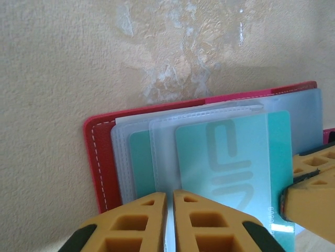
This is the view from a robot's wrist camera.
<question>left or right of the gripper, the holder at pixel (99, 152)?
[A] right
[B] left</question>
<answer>[B]</answer>
